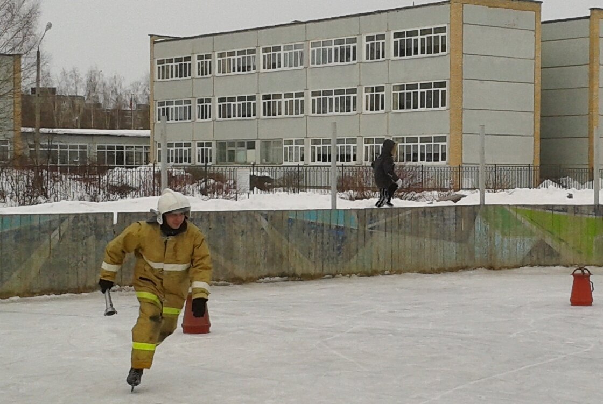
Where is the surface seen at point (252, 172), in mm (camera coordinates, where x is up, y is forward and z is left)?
(1430, 45750, 2379)

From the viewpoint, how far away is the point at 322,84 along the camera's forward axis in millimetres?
58469

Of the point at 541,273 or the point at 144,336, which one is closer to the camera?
the point at 144,336

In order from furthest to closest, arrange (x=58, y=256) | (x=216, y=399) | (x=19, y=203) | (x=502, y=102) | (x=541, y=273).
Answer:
1. (x=502, y=102)
2. (x=19, y=203)
3. (x=541, y=273)
4. (x=58, y=256)
5. (x=216, y=399)

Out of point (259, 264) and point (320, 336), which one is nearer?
point (320, 336)

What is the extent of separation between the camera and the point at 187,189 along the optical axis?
105ft

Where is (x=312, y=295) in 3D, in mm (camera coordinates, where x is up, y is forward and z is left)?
(-1463, 14883, -173)

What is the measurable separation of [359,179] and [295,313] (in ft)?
75.2

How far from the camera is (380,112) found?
5581cm

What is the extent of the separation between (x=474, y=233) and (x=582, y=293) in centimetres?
500

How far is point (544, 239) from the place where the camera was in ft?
61.5

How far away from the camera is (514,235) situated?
60.8ft

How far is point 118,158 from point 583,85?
127 feet

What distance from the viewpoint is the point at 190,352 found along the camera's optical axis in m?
9.84

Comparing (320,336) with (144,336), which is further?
(320,336)

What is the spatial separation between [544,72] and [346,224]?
4758cm

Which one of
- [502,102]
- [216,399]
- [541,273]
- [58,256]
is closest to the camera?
[216,399]

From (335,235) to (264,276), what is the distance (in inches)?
63.1

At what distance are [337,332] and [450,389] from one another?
10.7 feet

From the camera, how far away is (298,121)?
2359 inches

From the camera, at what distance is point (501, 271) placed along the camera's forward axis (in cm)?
1823

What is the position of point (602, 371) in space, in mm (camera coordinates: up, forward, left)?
(-1611, 8969, -2847)

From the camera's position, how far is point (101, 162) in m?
75.4
